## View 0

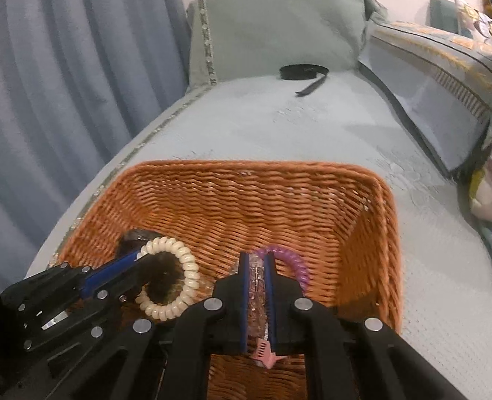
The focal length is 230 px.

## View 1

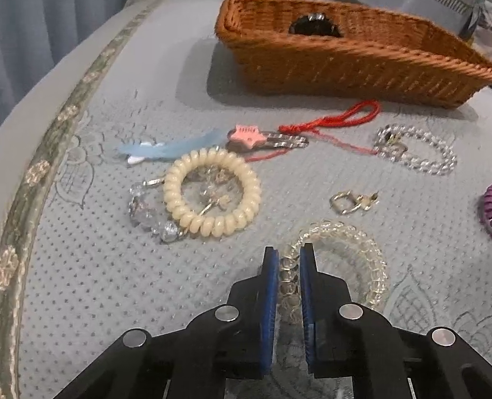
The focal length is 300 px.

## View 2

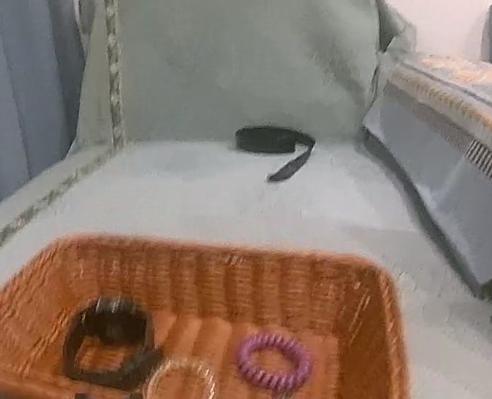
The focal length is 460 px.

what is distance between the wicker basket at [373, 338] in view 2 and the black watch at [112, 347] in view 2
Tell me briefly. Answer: About 18.9 centimetres.
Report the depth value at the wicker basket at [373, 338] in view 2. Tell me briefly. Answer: Estimated at 29.8 centimetres.
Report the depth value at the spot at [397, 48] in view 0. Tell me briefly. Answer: That's 41.2 centimetres.
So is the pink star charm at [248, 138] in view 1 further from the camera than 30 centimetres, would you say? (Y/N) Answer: N
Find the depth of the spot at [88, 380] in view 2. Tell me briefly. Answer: Roughly 26.6 centimetres.
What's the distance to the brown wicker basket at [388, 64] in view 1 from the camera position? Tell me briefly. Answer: Maybe 20.5 centimetres.
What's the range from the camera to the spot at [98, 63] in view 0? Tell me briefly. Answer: It's roughly 49.6 centimetres from the lens.
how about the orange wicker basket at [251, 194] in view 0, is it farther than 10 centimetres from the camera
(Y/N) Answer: Y
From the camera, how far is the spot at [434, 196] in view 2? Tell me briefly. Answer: The depth is 65.4 centimetres.
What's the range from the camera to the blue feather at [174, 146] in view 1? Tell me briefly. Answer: Roughly 20.1 centimetres.
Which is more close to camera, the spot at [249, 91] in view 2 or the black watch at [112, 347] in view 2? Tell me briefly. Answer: The black watch at [112, 347] in view 2 is closer.
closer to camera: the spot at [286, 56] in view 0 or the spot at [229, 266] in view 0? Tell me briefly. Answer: The spot at [229, 266] in view 0, it seems.
